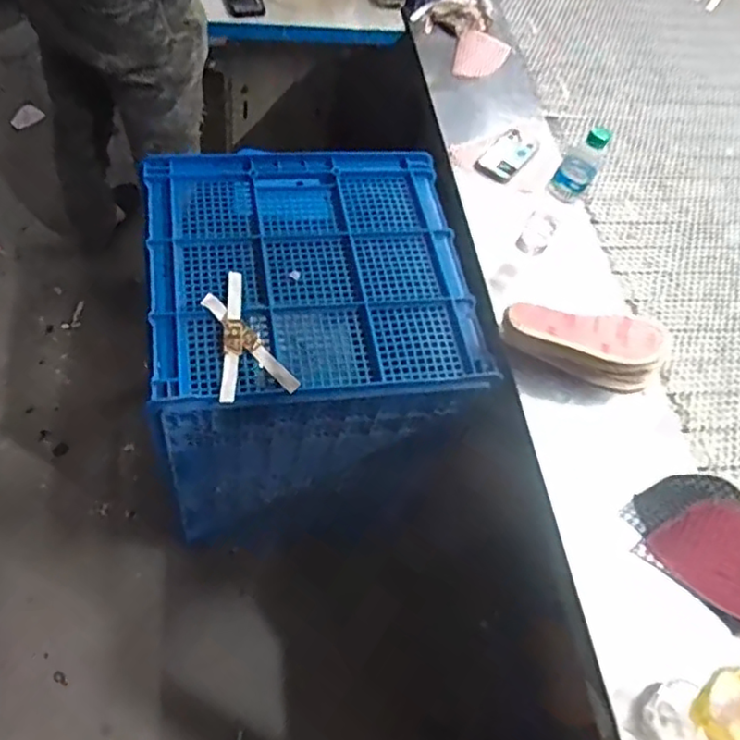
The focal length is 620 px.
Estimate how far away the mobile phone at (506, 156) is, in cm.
123.9
